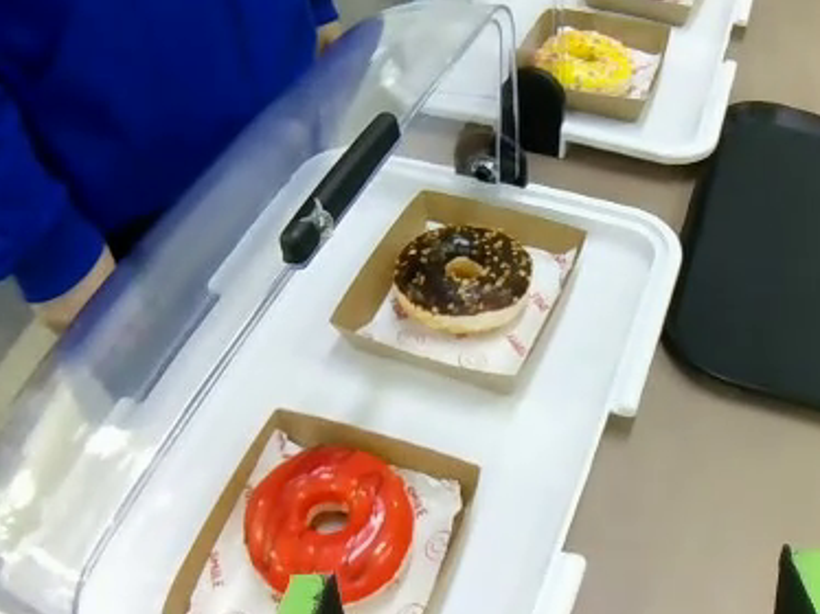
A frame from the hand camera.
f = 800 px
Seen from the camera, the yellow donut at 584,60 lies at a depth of 70.4 centimetres.
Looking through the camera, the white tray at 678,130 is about 68.0 centimetres away.
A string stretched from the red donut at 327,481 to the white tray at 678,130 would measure 45.0 centimetres.
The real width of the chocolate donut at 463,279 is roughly 9.0 centimetres.
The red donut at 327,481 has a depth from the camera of 41.4 centimetres.
